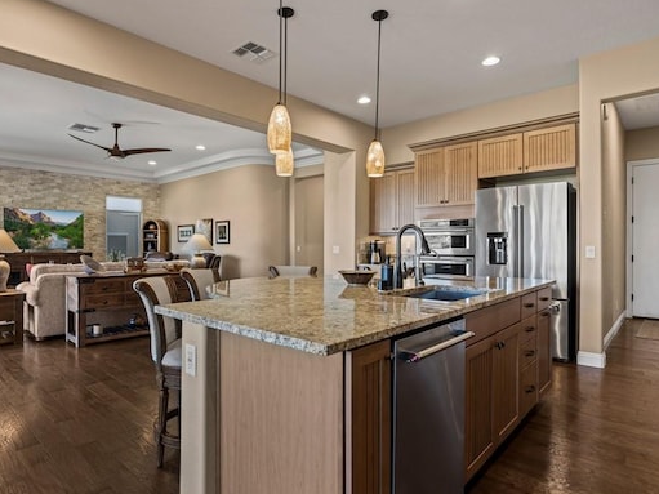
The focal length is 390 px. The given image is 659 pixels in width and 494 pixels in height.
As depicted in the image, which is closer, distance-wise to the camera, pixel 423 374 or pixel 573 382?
pixel 423 374

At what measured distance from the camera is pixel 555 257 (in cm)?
428

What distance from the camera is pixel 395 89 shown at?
4.71 metres

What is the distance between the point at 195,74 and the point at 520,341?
362 cm

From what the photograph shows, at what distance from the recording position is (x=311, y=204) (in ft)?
29.5

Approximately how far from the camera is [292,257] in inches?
342

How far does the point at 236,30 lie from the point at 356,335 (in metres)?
3.13

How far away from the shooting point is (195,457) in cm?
160

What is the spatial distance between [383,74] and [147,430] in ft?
13.0

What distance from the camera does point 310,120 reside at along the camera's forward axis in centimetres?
509

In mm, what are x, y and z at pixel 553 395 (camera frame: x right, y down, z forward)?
(1784, 1186, 3301)

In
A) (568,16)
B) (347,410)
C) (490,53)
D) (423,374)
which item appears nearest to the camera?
(347,410)

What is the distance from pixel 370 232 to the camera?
6252mm

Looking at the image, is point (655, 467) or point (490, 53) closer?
point (655, 467)

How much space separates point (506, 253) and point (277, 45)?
331 cm

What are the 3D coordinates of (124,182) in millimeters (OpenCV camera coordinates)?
(-5445, -1711, 9997)

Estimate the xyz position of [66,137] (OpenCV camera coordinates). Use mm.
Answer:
(-4776, -1989, 6757)

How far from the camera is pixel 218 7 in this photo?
3.00 meters

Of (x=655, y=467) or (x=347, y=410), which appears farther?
(x=655, y=467)

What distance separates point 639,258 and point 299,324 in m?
7.05

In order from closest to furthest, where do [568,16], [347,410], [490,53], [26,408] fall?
[347,410] < [26,408] < [568,16] < [490,53]

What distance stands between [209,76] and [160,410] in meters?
3.19

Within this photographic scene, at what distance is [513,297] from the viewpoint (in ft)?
7.79
